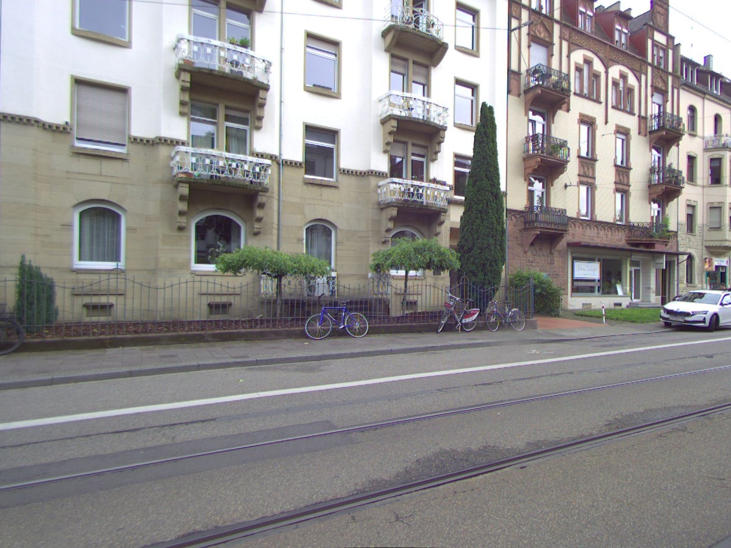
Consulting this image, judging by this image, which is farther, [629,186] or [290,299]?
[629,186]

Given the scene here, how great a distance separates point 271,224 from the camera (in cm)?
1701

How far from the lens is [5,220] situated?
13436 mm

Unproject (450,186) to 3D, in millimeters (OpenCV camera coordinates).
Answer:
(4020, -3980, 21097)

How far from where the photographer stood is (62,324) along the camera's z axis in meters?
10.3

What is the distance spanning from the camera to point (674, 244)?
30.2 meters

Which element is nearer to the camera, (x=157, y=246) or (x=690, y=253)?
(x=157, y=246)

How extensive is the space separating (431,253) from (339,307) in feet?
10.8

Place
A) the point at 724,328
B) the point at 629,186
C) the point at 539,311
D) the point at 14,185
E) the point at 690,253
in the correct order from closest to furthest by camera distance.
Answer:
the point at 14,185 < the point at 724,328 < the point at 539,311 < the point at 629,186 < the point at 690,253

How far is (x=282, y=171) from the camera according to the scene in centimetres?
1743

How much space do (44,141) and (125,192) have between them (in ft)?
8.00

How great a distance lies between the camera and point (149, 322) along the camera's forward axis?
1092 cm

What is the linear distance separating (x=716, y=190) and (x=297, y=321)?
113 feet

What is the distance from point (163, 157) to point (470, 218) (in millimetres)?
10279

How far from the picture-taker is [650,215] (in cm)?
2922

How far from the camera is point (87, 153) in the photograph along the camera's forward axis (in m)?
14.6

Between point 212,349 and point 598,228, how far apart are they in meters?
24.6

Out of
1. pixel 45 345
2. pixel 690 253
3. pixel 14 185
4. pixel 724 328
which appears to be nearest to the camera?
pixel 45 345

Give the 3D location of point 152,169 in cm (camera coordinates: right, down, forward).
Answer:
(-694, -330, 1523)

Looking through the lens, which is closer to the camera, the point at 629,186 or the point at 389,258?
the point at 389,258

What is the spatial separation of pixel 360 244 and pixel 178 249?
6.91 m

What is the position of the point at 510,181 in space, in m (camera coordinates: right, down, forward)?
(7.48, -4.60, 22.86)

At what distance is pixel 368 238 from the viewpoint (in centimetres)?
1870
